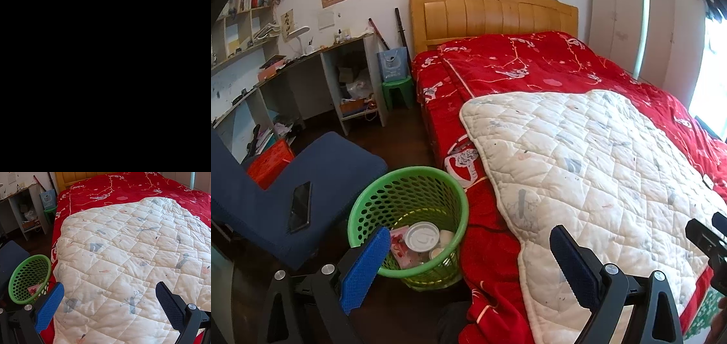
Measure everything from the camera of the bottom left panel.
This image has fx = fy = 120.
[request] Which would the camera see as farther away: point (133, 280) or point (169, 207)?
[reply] Point (169, 207).
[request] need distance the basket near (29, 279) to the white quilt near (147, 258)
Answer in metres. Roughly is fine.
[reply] 0.62 m.
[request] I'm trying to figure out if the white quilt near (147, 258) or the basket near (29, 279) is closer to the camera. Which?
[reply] The white quilt.
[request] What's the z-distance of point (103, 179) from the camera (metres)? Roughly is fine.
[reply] 1.28 m.
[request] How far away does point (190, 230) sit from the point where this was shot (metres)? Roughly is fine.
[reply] 0.42 m.
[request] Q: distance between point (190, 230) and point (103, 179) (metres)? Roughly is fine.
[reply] 1.32 m.
